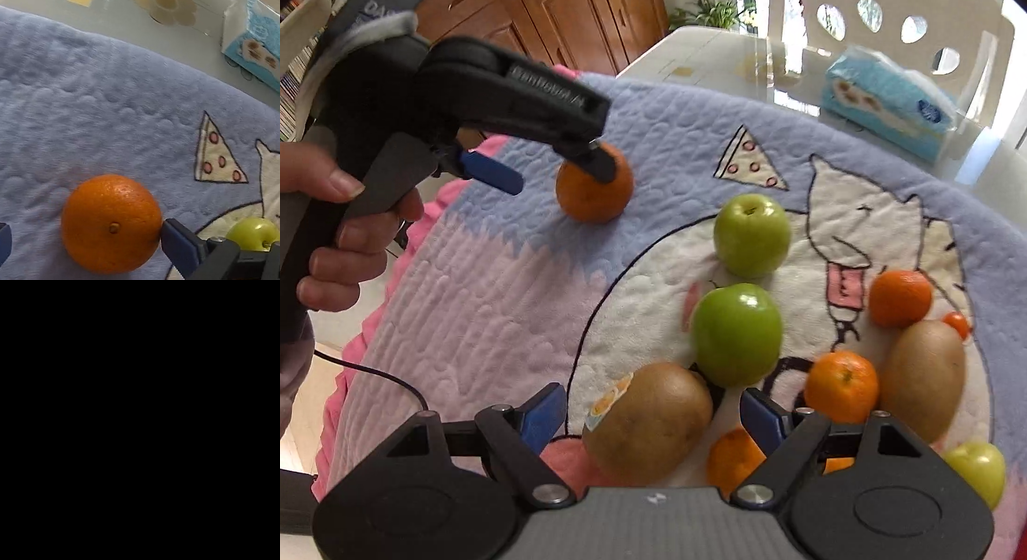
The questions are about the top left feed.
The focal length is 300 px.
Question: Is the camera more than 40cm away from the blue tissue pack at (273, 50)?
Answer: No.

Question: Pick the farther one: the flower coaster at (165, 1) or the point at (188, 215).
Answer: The flower coaster at (165, 1).

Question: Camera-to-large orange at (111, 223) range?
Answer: About 13.3cm.

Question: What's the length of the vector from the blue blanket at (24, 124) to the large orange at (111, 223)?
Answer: About 9.1cm.

